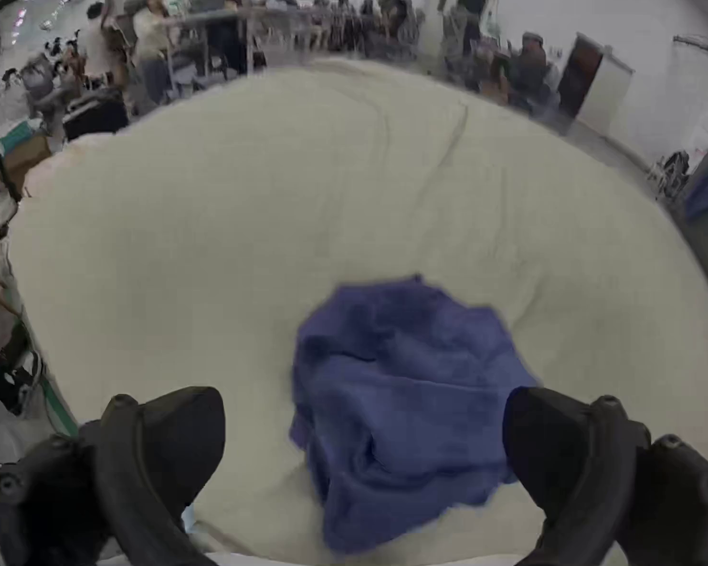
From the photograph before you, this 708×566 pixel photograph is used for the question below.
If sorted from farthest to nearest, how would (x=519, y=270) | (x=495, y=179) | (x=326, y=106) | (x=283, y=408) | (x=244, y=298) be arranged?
(x=326, y=106), (x=495, y=179), (x=519, y=270), (x=244, y=298), (x=283, y=408)

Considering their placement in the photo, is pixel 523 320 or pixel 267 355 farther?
pixel 523 320

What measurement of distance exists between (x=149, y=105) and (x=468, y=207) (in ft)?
7.996

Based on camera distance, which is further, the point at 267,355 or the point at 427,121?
the point at 427,121

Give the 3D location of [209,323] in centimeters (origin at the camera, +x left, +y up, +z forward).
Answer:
(11.5, -3.4, 19.7)

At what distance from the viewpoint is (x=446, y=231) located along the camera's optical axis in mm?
285

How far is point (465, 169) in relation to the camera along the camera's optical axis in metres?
0.369

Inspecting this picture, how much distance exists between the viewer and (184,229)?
0.805 feet

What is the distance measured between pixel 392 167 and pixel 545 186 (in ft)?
0.986

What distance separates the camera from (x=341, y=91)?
1.630 feet

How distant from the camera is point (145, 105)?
4.585ft

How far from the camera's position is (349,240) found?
262mm

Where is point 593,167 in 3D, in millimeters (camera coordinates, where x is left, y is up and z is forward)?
(-697, 319, 534)

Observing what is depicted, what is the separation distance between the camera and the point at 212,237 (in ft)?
0.800

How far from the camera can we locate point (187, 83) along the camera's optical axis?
165.6cm

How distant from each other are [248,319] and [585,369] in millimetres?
328

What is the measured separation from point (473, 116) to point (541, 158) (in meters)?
0.192

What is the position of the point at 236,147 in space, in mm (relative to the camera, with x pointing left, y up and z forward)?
(171, 191, 335)

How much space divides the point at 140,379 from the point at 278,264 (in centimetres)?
15.5

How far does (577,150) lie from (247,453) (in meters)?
1.027

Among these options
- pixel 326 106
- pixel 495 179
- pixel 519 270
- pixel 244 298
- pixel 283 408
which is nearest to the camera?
pixel 283 408

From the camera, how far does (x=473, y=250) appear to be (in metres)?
0.275

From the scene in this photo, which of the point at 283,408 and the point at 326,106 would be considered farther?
the point at 326,106
